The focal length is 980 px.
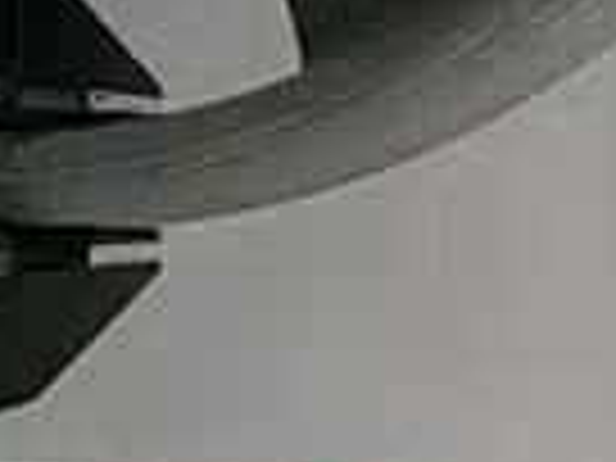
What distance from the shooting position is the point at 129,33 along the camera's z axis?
1.542 ft

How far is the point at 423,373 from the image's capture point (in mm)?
414

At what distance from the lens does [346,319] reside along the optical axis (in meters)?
0.428

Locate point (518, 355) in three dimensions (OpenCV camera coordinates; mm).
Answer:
(86, 51, 396)

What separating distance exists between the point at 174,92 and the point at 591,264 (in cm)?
20.2

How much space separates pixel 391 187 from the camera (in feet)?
1.369

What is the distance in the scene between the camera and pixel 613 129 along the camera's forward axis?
14.76 inches

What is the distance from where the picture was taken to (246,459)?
1.473 feet

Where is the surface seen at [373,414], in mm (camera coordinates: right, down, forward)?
(29, 77, 424)

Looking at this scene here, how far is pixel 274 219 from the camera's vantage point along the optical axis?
442 millimetres

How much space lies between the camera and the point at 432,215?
410mm
